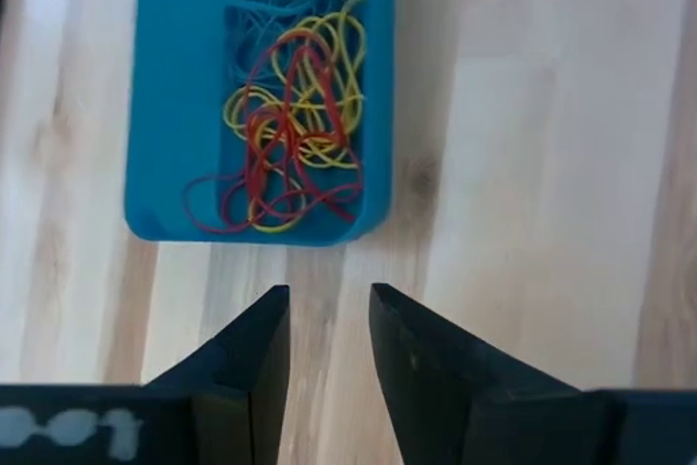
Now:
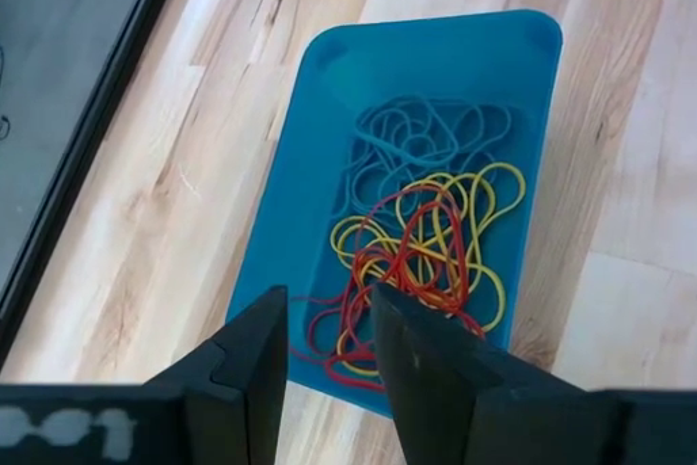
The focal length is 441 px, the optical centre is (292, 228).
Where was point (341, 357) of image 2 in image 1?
[251, 221]
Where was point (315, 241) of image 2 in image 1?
[212, 125]
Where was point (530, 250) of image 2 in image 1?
[406, 73]
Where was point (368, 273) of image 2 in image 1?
[262, 138]
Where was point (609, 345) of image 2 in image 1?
[486, 141]
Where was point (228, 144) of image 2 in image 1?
[110, 53]
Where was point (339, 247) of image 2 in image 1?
[233, 122]
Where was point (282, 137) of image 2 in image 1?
[136, 13]
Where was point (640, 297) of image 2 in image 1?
[506, 88]
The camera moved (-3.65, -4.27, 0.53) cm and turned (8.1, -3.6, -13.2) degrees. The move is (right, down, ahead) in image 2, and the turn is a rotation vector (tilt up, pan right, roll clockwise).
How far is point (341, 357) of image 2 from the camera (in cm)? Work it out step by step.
Same point in image 1: (251, 221)
Lens distortion: small
Without the rotation = (251, 221) rotated by (-8.1, 3.6, 13.2) degrees = (274, 277)
Parallax in y = 277 - 357 = -80 px
Pixels from centre = 277 - 228 = 49 px
Depth = (focal length * move down - pixels from centre * move ahead) / parallax = (441 * (-4.27) - 49 * 0.53) / (-80) = (-1883.07 - 25.97) / (-80) = -1909.04 / (-80) = 23.9 cm
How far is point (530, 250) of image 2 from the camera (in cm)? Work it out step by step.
Same point in image 1: (406, 73)
Lens distortion: small
Without the rotation = (406, 73) rotated by (-8.1, 3.6, 13.2) degrees = (457, 170)
Parallax in y = 170 - 250 = -80 px
Pixels from centre = 170 - 228 = -58 px
Depth = (focal length * move down - pixels from centre * move ahead) / parallax = (441 * (-4.27) - (-58) * 0.53) / (-80) = (-1883.07 - (-30.74)) / (-80) = -1852.33 / (-80) = 23.2 cm
